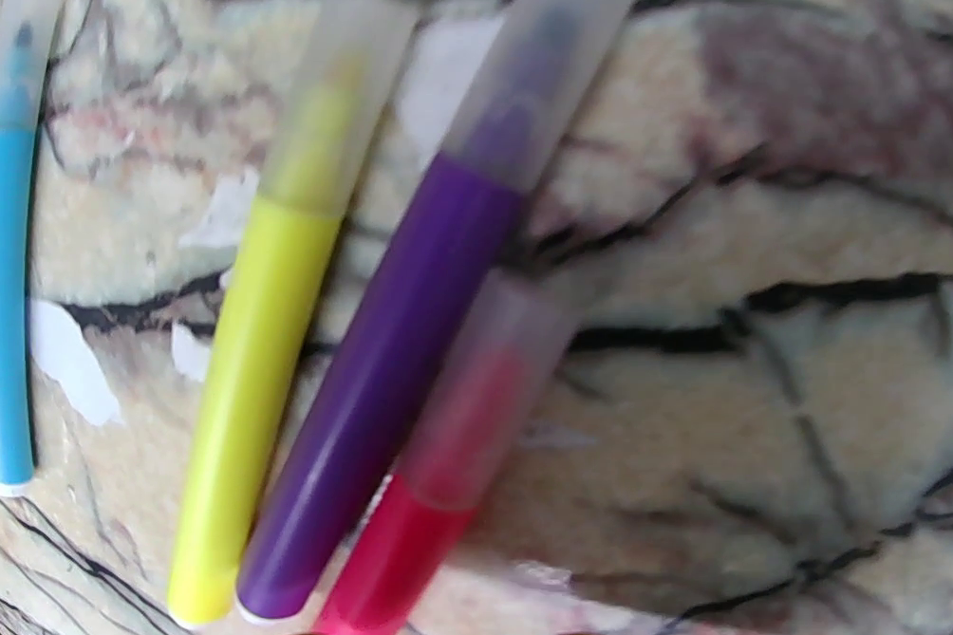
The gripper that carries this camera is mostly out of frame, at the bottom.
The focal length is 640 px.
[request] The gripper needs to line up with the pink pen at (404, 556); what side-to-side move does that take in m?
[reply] 0.009 m to the left
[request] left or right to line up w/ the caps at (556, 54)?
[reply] Right
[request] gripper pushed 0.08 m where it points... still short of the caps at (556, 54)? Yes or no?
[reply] No
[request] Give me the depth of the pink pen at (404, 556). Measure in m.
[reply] 0.098 m
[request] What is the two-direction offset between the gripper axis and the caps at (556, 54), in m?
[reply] 0.014 m to the right; 0.076 m up
